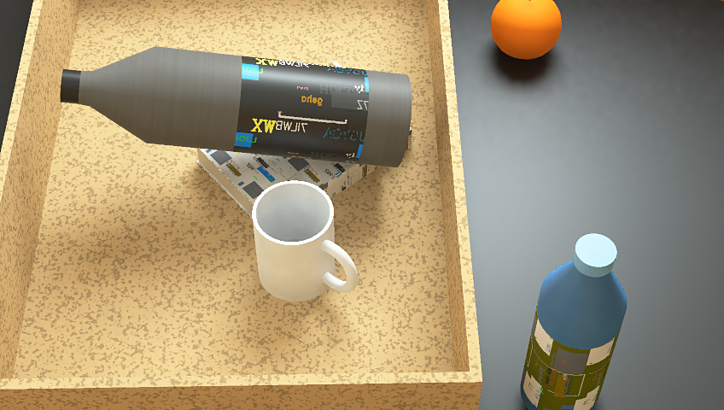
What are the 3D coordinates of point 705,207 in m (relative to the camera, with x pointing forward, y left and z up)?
(1.169, -0.331, -0.003)

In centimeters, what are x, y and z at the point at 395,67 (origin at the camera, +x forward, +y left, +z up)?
(128.0, -3.6, 14.5)

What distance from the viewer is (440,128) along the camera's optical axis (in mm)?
1161

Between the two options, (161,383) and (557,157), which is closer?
(161,383)

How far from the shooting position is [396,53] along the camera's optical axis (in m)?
1.293

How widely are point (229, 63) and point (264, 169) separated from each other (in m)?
0.122

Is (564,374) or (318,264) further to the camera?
(318,264)

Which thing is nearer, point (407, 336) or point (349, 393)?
point (349, 393)

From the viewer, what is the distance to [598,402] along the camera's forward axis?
1.038m

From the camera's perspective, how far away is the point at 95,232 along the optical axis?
45.07 inches

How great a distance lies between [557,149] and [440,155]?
130mm

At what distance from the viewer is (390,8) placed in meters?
1.336

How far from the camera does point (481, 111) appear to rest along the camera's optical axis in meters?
1.246

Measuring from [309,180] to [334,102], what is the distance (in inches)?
3.82

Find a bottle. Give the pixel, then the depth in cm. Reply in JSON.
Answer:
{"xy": [575, 330], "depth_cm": 91.1}

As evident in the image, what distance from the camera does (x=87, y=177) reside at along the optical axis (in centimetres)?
118.7

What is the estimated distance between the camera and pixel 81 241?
113.9 cm

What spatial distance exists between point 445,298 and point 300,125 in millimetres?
203
